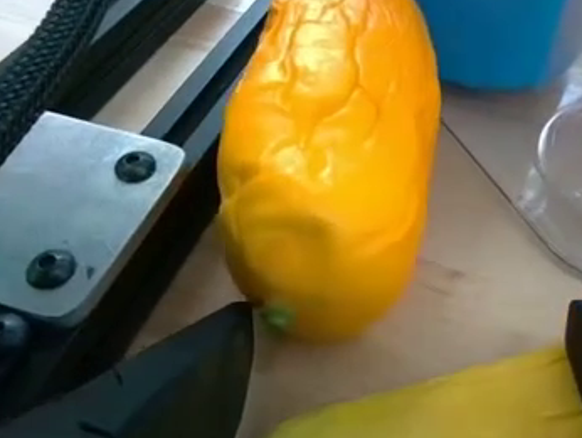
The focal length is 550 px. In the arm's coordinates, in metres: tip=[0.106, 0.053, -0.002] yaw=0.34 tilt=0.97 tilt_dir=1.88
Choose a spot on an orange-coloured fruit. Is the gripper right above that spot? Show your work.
Orange-coloured fruit: at (328, 155)
Where the gripper would land: (403, 365)
Offset right in the image ≈ -0.017 m
Offset up in the image ≈ 0.020 m
Image right, in the arm's axes = (cos(yaw), sin(yaw)) = (cos(0.34), sin(0.34)) = (0.943, 0.333)
Image up, in the arm's axes = (-sin(yaw), cos(yaw)) = (-0.333, 0.943)
Move = offset right × image right + offset up × image up = -0.017 × (0.943, 0.333) + 0.020 × (-0.333, 0.943) = (-0.023, 0.013) m
Goal = tip + move = (0.106, 0.053) + (-0.023, 0.013) = (0.083, 0.066) m
Distance to move = √((-0.023)² + 0.013²) = 0.026 m
Lined up (within 0.02 m)? 0.026 ≥ 0.02, so no
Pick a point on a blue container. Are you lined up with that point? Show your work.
Blue container: at (495, 2)
Where the gripper would land: (403, 365)
Offset right in the image ≈ 0.028 m
Offset up in the image ≈ 0.098 m
Image right, in the arm's axes = (cos(yaw), sin(yaw)) = (cos(0.34), sin(0.34)) = (0.943, 0.333)
Image up, in the arm's axes = (-sin(yaw), cos(yaw)) = (-0.333, 0.943)
Move = offset right × image right + offset up × image up = 0.028 × (0.943, 0.333) + 0.098 × (-0.333, 0.943) = (-0.006, 0.102) m
Goal = tip + move = (0.106, 0.053) + (-0.006, 0.102) = (0.100, 0.155) m
Distance to move = √((-0.006)² + 0.102²) = 0.102 m
Lined up (within 0.02 m)? 0.102 ≥ 0.02, so no
